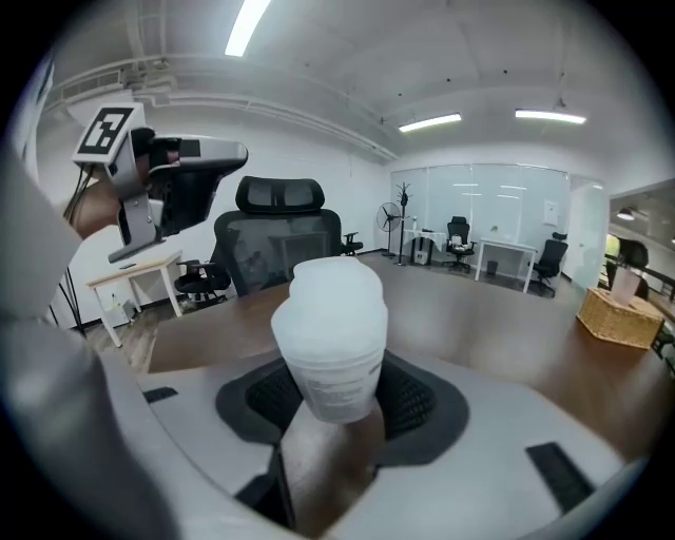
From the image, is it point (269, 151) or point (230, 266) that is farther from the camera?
point (269, 151)

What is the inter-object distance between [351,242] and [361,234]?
29.51 inches

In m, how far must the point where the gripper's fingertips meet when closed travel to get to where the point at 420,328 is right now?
0.224

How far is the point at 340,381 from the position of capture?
80mm

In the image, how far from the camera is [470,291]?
1.248 ft

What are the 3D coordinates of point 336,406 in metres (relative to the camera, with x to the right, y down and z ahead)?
(-0.003, 0.087, 0.084)

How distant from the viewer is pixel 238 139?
1.787m

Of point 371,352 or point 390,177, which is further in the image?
point 390,177

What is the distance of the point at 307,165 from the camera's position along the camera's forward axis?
2.642m

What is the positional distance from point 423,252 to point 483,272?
53.76 inches

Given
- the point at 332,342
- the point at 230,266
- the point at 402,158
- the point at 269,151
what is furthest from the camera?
the point at 402,158

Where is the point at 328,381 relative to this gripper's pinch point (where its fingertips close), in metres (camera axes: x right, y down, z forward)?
(0.000, 0.010, -0.026)

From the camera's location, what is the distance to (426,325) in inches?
10.64

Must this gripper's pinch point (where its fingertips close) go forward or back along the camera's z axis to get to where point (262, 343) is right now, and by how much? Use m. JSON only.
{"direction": "forward", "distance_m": 0.128}

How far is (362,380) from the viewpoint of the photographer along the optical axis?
0.082 meters

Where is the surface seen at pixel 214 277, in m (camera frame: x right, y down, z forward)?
(-1.261, 0.066, 1.339)

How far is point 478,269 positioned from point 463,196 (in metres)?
1.687

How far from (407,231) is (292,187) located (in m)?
3.038

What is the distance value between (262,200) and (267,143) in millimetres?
2583

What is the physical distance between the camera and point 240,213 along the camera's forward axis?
50.2 centimetres

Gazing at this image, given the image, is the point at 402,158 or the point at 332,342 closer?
the point at 332,342

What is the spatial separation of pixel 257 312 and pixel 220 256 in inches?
66.70

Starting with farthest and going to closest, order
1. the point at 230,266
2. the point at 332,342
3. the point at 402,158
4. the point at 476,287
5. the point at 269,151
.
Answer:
the point at 402,158 → the point at 269,151 → the point at 230,266 → the point at 476,287 → the point at 332,342

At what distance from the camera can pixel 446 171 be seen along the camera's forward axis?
2877mm

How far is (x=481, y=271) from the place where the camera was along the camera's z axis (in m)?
2.719

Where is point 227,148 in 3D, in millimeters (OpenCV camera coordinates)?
(-119, -129, 120)

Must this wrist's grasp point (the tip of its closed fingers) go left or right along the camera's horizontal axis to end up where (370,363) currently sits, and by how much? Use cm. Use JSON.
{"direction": "right", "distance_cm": 2.4}
